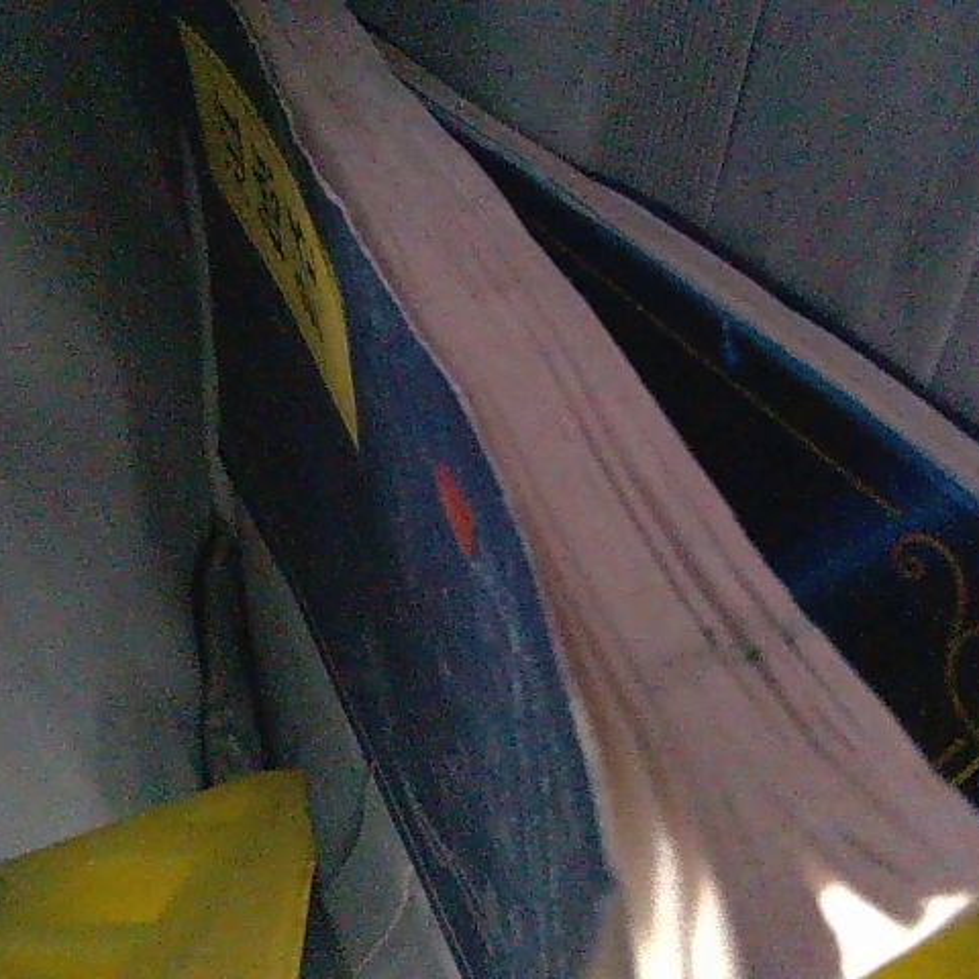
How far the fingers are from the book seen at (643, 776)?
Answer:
Approx. 1.6 in
